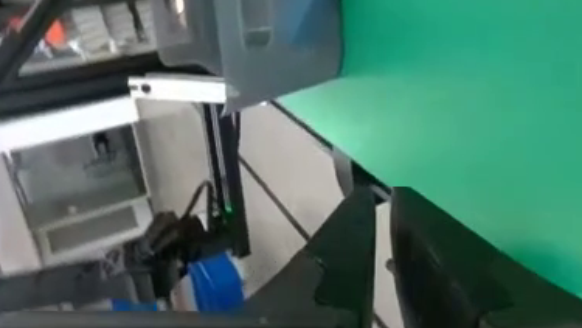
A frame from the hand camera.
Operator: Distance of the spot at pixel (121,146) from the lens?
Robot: Close to 3806 mm.
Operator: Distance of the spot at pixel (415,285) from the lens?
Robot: Close to 83 mm.
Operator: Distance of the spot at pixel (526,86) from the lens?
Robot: Close to 210 mm.
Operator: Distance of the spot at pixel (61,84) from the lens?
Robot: Close to 476 mm.
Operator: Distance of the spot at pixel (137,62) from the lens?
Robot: Close to 511 mm.
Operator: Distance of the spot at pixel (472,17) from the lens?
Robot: Close to 226 mm.
